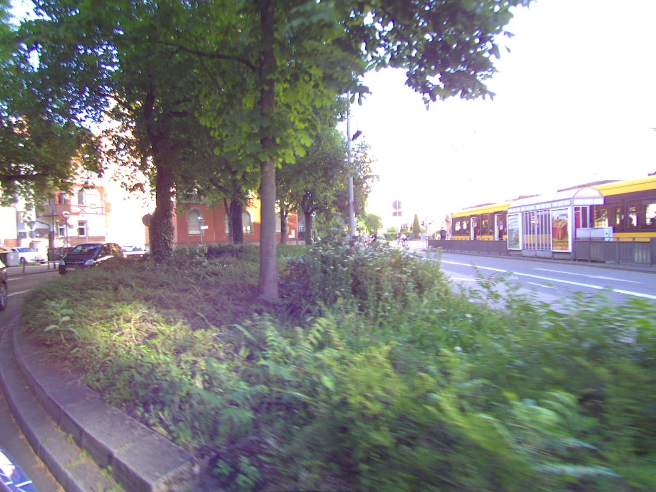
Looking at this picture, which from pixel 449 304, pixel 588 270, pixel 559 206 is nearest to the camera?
pixel 449 304

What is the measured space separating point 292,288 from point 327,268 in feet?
2.98

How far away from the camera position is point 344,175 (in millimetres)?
13854

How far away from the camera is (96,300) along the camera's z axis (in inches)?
211

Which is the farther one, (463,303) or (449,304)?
(463,303)

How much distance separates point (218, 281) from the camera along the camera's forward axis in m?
6.89

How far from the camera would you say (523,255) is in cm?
2109

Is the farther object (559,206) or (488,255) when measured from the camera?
(488,255)

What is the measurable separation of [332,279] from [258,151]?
2.01 m

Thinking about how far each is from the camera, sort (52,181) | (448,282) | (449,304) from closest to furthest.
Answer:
(449,304) < (448,282) < (52,181)

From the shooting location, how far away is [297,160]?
617cm

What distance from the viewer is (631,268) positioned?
13608 mm

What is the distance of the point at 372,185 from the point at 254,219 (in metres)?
18.6

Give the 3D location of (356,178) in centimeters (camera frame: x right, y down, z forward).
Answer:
(101, -239, 1491)

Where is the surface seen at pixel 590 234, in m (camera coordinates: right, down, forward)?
(10.22, -0.44, 16.32)

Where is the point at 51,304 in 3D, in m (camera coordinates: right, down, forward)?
(-3.95, 0.81, 5.71)

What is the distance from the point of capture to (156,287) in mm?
6653

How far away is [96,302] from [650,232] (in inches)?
736

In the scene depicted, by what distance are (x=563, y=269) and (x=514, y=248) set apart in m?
7.64

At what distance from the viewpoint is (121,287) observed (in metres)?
5.74

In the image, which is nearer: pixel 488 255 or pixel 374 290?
pixel 374 290

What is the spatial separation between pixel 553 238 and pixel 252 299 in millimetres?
16424

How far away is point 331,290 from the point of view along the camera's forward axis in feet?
18.7
